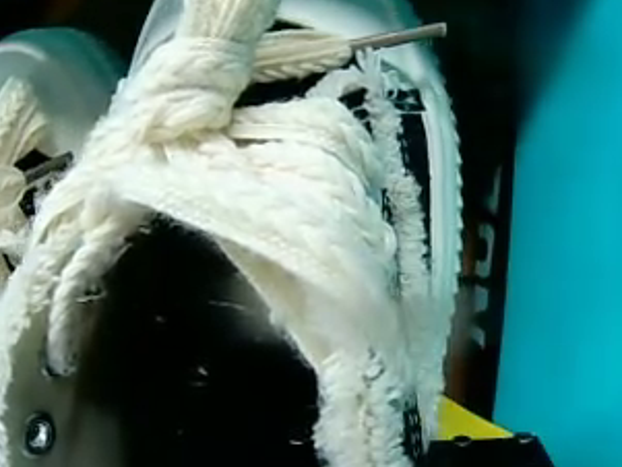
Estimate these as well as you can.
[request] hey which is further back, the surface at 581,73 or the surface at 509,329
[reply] The surface at 509,329
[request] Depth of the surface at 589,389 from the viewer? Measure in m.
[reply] Roughly 0.080 m
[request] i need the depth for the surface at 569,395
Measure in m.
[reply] Roughly 0.088 m
